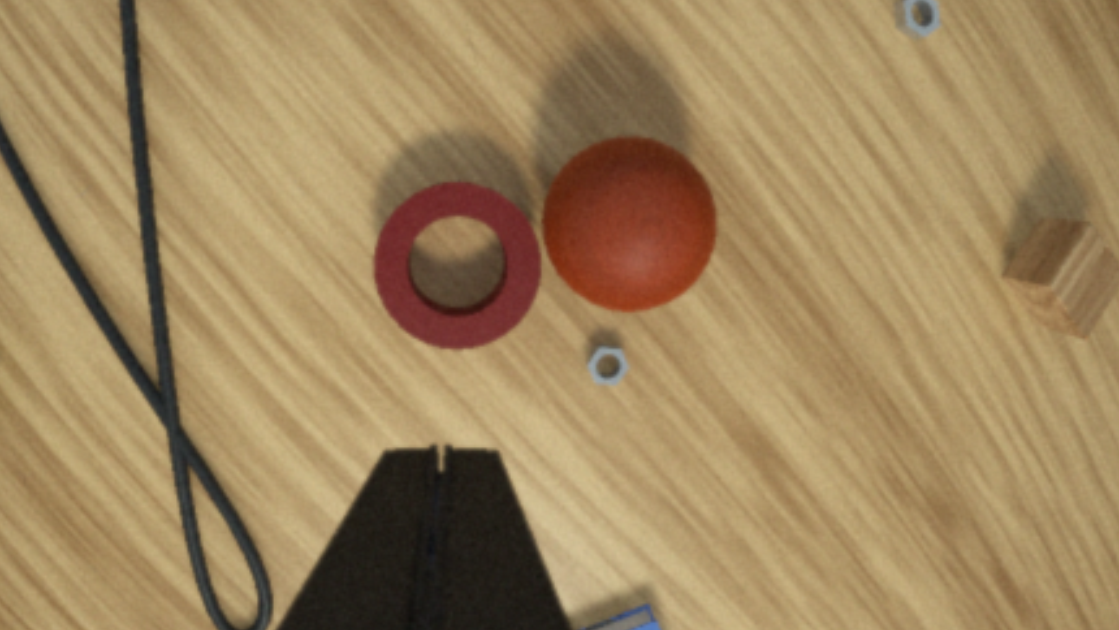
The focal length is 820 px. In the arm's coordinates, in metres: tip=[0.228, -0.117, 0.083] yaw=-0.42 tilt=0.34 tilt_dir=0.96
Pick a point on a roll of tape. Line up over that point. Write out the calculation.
Roll of tape: pixel (469, 316)
Spot straight below the gripper: (443, 321)
Error right in the image ~ 0.009 m
Error up in the image ~ 0.002 m
Image right, in the arm's axes = (cos(yaw), sin(yaw)) = (cos(-0.42), sin(-0.42)) = (0.913, -0.408)
Image up, in the arm's axes = (-sin(yaw), cos(yaw)) = (0.408, 0.913)
Move = error right * image right + error up * image up = 0.009 * (0.913, -0.408) + 0.002 * (0.408, 0.913) = (0.009, -0.002) m
Goal = tip + move = (0.228, -0.117) + (0.009, -0.002) = (0.237, -0.119) m
Length of the move = sqrt(0.009**2 + (-0.002)**2) = 0.009 m
Lined up before moving (within 0.02 m)? 0.009 < 0.02, so yes
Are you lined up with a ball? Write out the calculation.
Ball: pixel (628, 225)
Spot straight below the gripper: (443, 321)
Error right in the image ~ 0.052 m
Error up in the image ~ 0.032 m
Image right, in the arm's axes = (cos(yaw), sin(yaw)) = (cos(-0.42), sin(-0.42)) = (0.913, -0.408)
Image up, in the arm's axes = (-sin(yaw), cos(yaw)) = (0.408, 0.913)
Move = error right * image right + error up * image up = 0.052 * (0.913, -0.408) + 0.032 * (0.408, 0.913) = (0.061, 0.008) m
Goal = tip + move = (0.228, -0.117) + (0.061, 0.008) = (0.289, -0.109) m
Length of the move = sqrt(0.061**2 + 0.008**2) = 0.062 m
Lined up (within 0.02 m)? 0.062 >= 0.02, so no
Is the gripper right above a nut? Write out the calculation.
Nut: pixel (610, 376)
Spot straight below the gripper: (443, 321)
Error right in the image ~ 0.058 m
Error up in the image ~ -0.024 m
Image right, in the arm's axes = (cos(yaw), sin(yaw)) = (cos(-0.42), sin(-0.42)) = (0.913, -0.408)
Image up, in the arm's axes = (-sin(yaw), cos(yaw)) = (0.408, 0.913)
Move = error right * image right + error up * image up = 0.058 * (0.913, -0.408) + (-0.024) * (0.408, 0.913) = (0.043, -0.046) m
Goal = tip + move = (0.228, -0.117) + (0.043, -0.046) = (0.271, -0.163) m
Length of the move = sqrt(0.043**2 + (-0.046)**2) = 0.063 m
Lined up (within 0.02 m)? 0.063 >= 0.02, so no
